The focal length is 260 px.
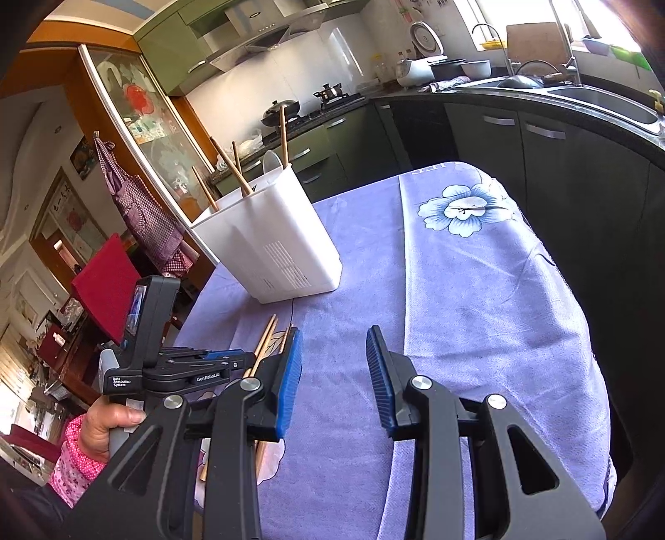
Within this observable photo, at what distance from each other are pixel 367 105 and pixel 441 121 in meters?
0.831

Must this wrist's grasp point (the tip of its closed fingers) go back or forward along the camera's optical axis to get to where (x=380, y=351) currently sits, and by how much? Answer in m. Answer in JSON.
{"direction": "back", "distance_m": 0.031}

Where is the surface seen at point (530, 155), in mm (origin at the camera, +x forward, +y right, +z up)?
(479, 543, 322)

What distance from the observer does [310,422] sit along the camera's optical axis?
0.208 metres

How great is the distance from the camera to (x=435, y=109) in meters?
0.824

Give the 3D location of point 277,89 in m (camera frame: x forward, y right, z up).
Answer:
(1.727, -0.453, 1.571)

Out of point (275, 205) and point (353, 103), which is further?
point (353, 103)

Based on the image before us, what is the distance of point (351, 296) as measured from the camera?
30.4 cm

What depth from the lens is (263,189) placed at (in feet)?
0.755

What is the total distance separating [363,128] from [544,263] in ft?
5.497

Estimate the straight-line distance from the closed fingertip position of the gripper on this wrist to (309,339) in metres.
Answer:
0.161

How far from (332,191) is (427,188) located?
4.905 feet

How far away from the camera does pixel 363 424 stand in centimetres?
18.6

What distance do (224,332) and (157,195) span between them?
1135 millimetres

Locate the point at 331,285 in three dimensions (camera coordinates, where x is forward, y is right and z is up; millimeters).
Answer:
(319, 1, -14)

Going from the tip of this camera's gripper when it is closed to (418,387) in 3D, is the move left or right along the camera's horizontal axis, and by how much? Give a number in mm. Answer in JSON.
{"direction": "right", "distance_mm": 27}

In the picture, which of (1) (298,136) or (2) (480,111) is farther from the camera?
(1) (298,136)

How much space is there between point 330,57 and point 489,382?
2.439 meters

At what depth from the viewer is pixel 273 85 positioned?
1702 mm

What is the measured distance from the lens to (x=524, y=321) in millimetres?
177

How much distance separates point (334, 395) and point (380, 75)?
239.3 centimetres

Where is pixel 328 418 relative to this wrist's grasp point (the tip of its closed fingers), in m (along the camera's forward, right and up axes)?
(0.075, -0.003, -0.093)

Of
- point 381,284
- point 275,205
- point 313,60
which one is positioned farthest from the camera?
point 313,60

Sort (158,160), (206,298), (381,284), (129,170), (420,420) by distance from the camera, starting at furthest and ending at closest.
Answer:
(158,160), (129,170), (206,298), (381,284), (420,420)

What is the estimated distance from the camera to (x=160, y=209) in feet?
3.695

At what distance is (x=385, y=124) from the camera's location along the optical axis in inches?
59.43

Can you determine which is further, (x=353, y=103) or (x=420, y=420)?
(x=353, y=103)
